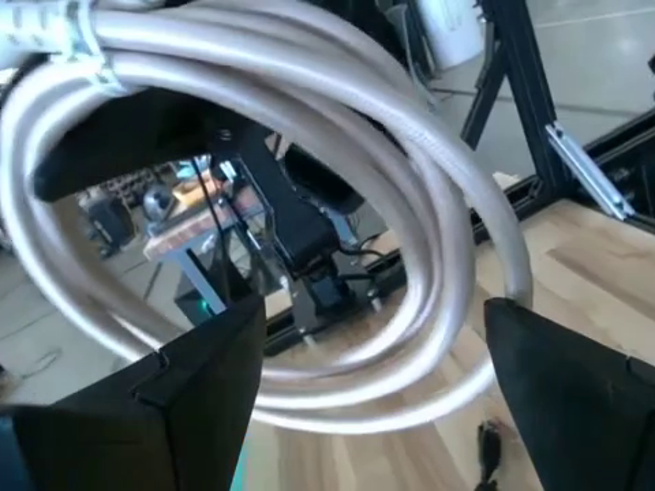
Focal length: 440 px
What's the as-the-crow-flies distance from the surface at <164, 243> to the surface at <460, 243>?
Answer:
164.3cm
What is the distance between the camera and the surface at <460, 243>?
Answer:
10.6cm
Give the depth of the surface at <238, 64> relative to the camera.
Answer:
9.0cm
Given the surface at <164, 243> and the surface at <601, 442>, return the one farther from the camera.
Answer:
the surface at <164, 243>
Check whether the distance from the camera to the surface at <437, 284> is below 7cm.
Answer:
no
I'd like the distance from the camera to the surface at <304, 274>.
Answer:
61.7cm
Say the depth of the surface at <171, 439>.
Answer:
6.1cm
